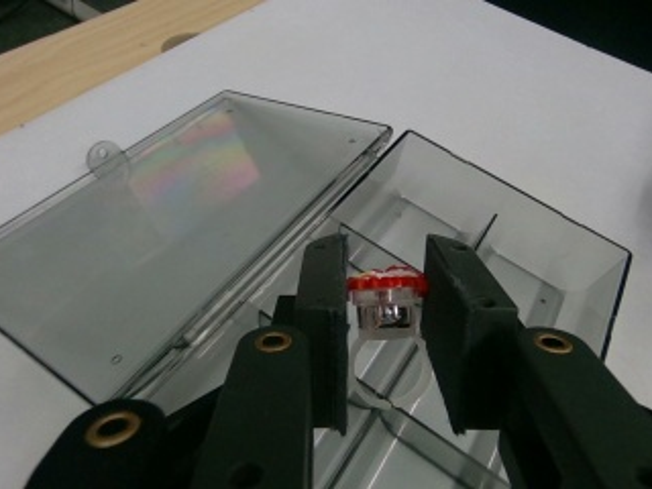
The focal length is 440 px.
Of the spot at pixel (449, 47) and the spot at pixel (43, 174), the one nearer the lens is the spot at pixel (43, 174).
Seen from the camera, the spot at pixel (106, 125) lies at a depth of 26.5cm.
Of the spot at pixel (135, 45) and the spot at pixel (337, 320), the shallower in depth is the spot at pixel (337, 320).
